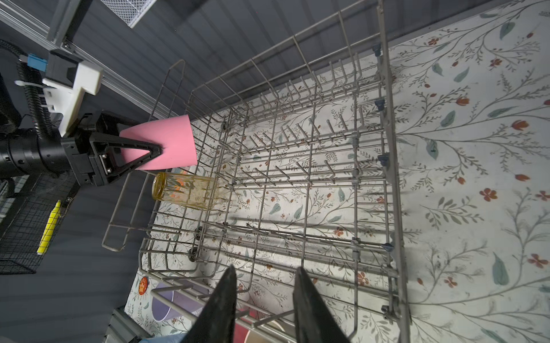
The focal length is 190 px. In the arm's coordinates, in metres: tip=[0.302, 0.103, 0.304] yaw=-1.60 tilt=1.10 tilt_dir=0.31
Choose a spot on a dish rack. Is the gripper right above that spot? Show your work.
Dish rack: pixel (300, 157)
Spot straight below the gripper: (366, 283)
Error right in the image ≈ -0.081 m
Error up in the image ≈ 0.250 m
Image right, in the arm's axes = (cos(yaw), sin(yaw)) = (cos(-1.60), sin(-1.60)) = (-0.029, -1.000)
Image up, in the arm's axes = (-sin(yaw), cos(yaw)) = (1.000, -0.029)
Move = error right · image right + error up · image up = -0.081 · (-0.029, -1.000) + 0.250 · (1.000, -0.029) = (0.252, 0.074) m
Goal = tip + move = (0.302, 0.103) + (0.252, 0.074) = (0.554, 0.177) m
Distance to move = √(0.252² + 0.074²) = 0.263 m
Lined up (within 0.02 m)? 0.263 ≥ 0.02, so no
